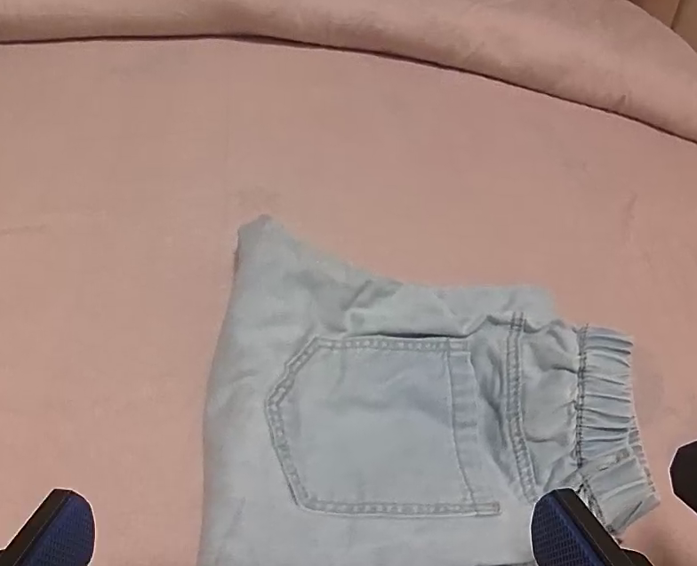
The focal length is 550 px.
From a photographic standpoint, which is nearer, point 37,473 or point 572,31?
point 37,473

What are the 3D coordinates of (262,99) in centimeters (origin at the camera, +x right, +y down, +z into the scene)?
(-7.9, -17.5, 48.7)

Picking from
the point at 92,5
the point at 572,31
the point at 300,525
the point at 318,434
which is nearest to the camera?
the point at 300,525

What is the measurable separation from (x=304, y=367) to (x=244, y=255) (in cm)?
7.0

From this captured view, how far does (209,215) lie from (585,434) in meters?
0.275

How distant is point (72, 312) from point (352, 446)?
0.592 ft

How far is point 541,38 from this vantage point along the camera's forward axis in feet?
1.958

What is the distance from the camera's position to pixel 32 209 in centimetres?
34.0

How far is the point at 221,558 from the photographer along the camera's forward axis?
0.192 meters

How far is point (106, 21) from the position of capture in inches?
20.44

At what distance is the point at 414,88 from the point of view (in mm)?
560

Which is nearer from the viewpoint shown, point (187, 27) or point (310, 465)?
point (310, 465)

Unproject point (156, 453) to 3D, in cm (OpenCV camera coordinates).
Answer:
(-9.4, 8.3, 24.5)

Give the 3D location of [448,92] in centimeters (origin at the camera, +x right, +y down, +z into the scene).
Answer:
(11.1, -21.1, 56.7)

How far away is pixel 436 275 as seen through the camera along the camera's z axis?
36.8 cm

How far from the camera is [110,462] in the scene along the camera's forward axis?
0.236m

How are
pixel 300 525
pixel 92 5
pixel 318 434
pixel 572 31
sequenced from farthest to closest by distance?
pixel 572 31, pixel 92 5, pixel 318 434, pixel 300 525

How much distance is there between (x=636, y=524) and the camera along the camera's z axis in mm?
264

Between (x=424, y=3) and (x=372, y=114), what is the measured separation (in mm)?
197

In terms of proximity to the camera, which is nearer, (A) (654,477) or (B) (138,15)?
(A) (654,477)

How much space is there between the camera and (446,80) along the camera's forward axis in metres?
0.589

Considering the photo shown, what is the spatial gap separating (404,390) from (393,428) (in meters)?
0.022

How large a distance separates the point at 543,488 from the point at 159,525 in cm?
18.8
